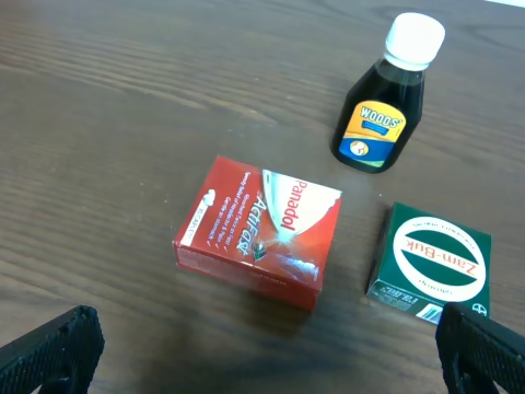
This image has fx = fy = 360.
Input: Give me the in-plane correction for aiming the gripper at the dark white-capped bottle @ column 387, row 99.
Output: Correction is 8.3 centimeters to the right and 2.8 centimeters up.
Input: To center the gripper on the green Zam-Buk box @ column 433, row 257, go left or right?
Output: Hmm, right.
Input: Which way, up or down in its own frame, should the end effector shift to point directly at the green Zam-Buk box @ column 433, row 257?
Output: To aim directly at the green Zam-Buk box @ column 433, row 257, the end effector must shift, in its own frame, down.
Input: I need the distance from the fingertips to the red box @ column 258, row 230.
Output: Looks like 11.3 centimeters.
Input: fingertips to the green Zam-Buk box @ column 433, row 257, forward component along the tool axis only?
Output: Around 10.5 centimeters forward.
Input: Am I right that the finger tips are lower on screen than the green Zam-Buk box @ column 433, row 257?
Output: Yes.
